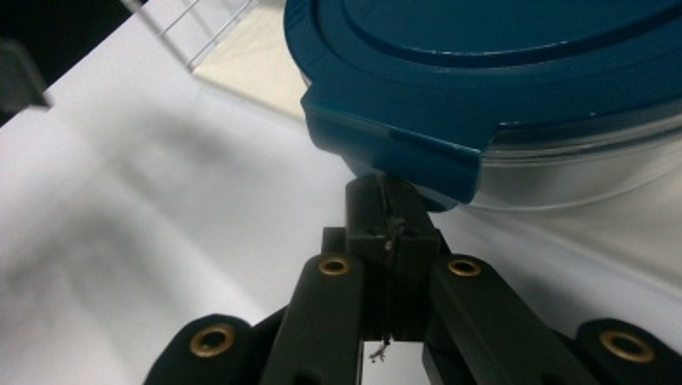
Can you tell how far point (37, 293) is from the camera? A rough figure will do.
22 cm.

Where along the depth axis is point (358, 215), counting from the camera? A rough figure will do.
Somewhere near 8 cm.

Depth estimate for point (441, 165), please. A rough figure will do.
I'd estimate 8 cm.

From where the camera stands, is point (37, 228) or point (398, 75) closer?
Point (398, 75) is closest.

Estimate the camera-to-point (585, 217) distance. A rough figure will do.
The depth is 12 cm.

